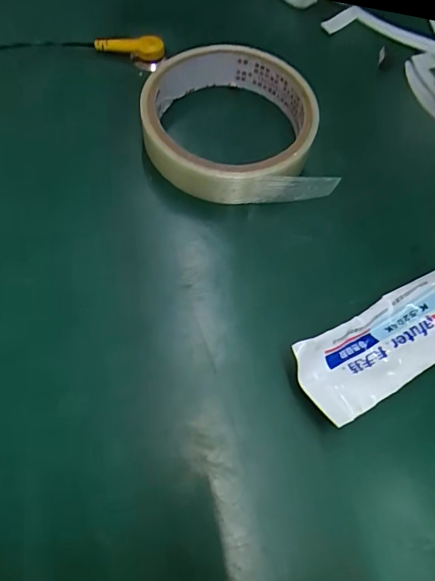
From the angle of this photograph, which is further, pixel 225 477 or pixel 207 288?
pixel 207 288

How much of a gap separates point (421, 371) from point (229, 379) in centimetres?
8.0

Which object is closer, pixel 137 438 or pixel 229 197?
pixel 137 438

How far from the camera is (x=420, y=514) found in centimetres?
16.5

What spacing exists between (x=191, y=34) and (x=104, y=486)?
0.27 meters

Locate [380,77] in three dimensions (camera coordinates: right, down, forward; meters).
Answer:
(0.104, -0.135, 0.282)

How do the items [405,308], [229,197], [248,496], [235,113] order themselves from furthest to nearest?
1. [235,113]
2. [229,197]
3. [405,308]
4. [248,496]

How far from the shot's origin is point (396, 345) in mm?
191

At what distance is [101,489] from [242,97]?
220 millimetres

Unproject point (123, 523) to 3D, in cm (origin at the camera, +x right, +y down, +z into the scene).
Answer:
(-3.4, 8.5, 16.1)

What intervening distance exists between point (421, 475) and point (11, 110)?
0.29 metres

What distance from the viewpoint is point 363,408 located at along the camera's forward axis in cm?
17.1

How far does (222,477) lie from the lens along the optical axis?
0.17 meters

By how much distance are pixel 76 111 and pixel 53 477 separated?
7.88 inches

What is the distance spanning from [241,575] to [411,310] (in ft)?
0.42

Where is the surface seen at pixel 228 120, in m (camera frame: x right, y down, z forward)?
(0.006, -0.102, 0.267)

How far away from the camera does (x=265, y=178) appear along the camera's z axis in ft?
0.71

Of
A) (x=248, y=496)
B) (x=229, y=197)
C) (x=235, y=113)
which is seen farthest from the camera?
(x=235, y=113)

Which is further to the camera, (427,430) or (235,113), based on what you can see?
(235,113)

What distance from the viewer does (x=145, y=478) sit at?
16.9 centimetres

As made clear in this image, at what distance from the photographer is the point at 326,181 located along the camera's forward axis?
215mm

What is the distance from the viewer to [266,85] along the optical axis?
257 millimetres

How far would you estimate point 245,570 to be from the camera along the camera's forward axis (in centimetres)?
15.8
